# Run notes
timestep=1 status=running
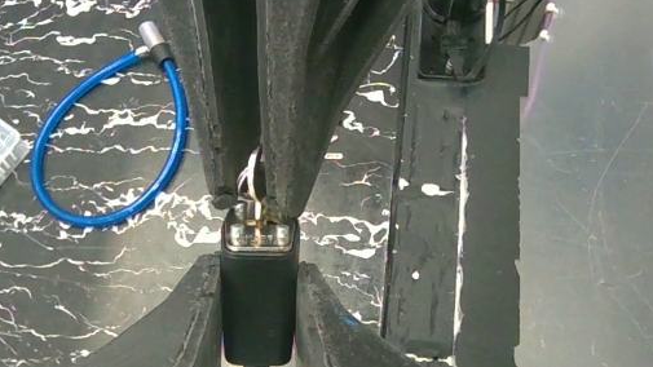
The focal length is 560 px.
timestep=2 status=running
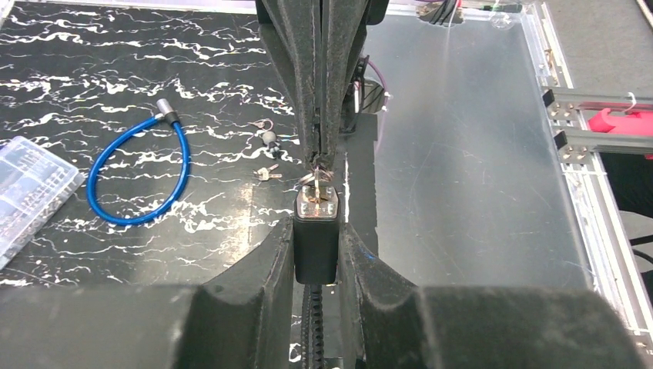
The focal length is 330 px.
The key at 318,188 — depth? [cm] 13.2 cm.
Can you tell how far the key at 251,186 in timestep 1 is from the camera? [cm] 13.5 cm.
